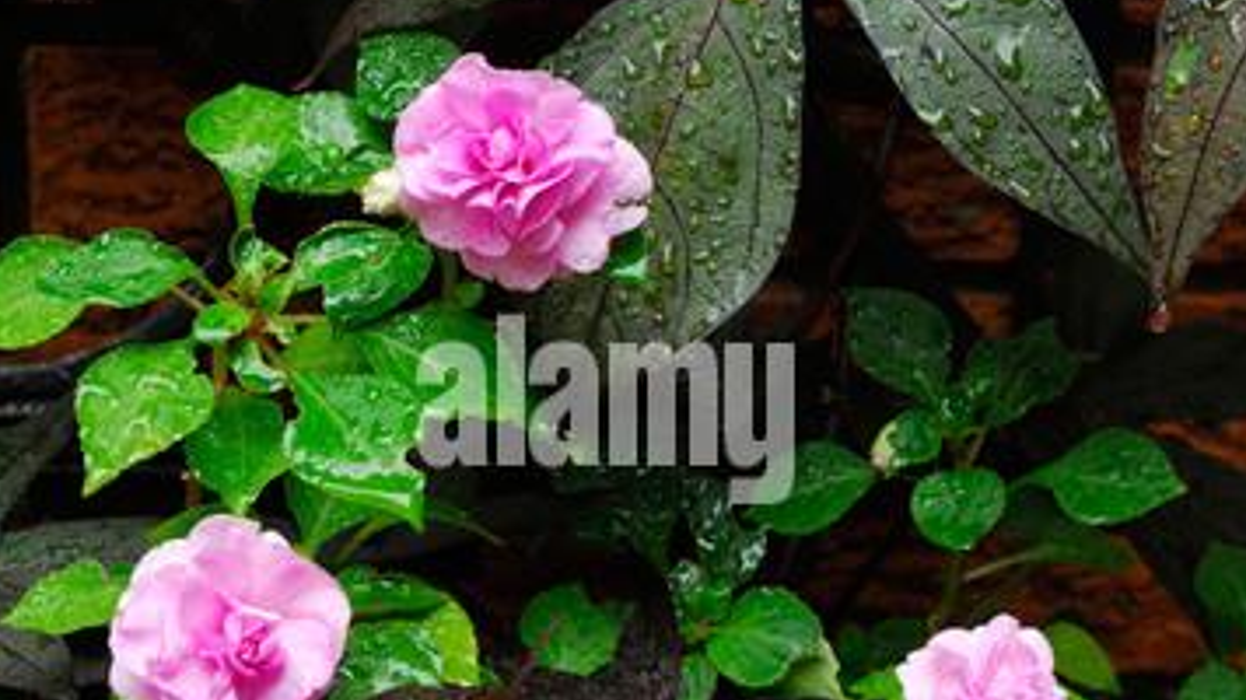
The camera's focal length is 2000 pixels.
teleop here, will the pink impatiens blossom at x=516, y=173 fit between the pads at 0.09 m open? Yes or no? Yes.
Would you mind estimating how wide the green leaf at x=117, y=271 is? Around 0.015 m, I'd say.
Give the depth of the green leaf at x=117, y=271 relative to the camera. It's roughly 0.394 m from the lens.
